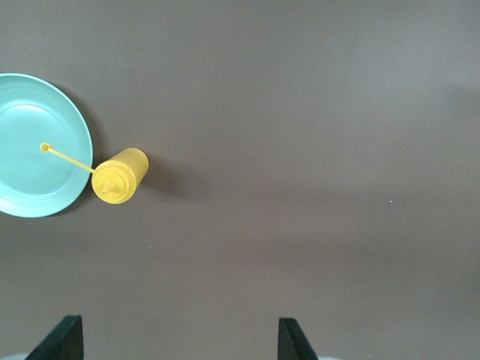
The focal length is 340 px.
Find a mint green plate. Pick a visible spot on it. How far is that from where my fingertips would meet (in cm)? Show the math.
Where the fingertips would meet: pixel (183, 324), depth ≈ 16.4 cm
Mint green plate: pixel (9, 112), depth ≈ 46.6 cm
Forward = object depth − fingertip depth = 46.6 − 16.4 = 30.2 cm
Right of the fingertips ≈ -26.3 cm
Down from the fingertips ≈ -18.6 cm
Straight-line distance = √(forward² + right² + down²) = √(30.2² + (-26.3)² + (-18.6)²) = 44.2 cm
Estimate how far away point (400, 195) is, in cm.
50.9
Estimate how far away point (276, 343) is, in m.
0.57
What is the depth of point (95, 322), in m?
0.56
